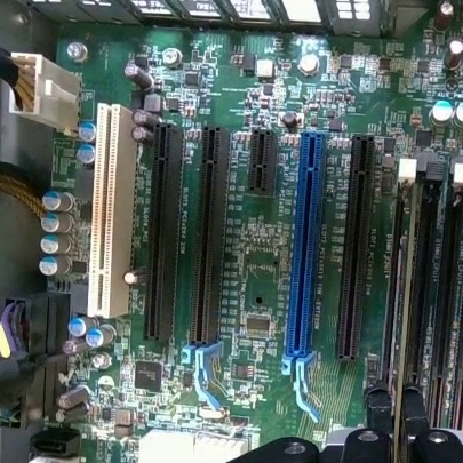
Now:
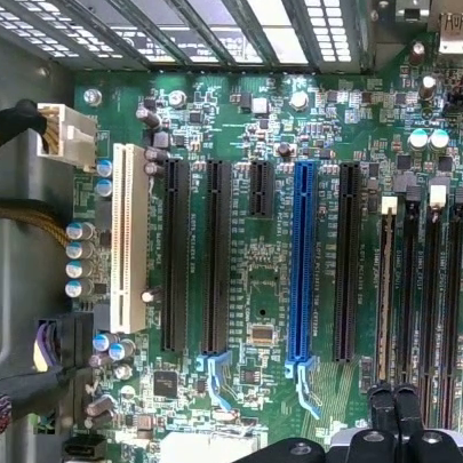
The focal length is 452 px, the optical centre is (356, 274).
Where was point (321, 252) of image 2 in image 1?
[327, 235]
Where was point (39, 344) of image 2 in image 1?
[4, 326]
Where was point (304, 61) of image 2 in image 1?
[317, 19]
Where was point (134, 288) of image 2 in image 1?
[116, 268]
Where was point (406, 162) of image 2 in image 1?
[426, 139]
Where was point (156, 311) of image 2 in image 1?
[140, 294]
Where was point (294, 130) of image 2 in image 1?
[302, 98]
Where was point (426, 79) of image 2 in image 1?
[454, 44]
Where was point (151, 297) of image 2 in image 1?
[134, 279]
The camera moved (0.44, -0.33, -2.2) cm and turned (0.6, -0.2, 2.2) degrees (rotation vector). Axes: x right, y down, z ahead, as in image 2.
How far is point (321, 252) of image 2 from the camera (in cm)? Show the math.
In image 1: (327, 235)
Lens distortion: small
Corrected for the turn = (327, 235) rotated by (-0.6, 0.2, -2.2) degrees = (327, 241)
Disparity in y = 241 - 252 = -11 px
Pixels from centre = 241 - 274 = -33 px
Depth = (focal length * move down - pixels from centre * move ahead) / disparity = (452 * (-0.33) - (-33) * (-2.2)) / (-11) = (-149.16 - 72.6) / (-11) = -221.76 / (-11) = 20.2 cm
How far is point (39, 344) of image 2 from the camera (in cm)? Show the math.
In image 1: (4, 326)
Lens distortion: too large to triangulate
Depth by eye ~ 18.5 cm
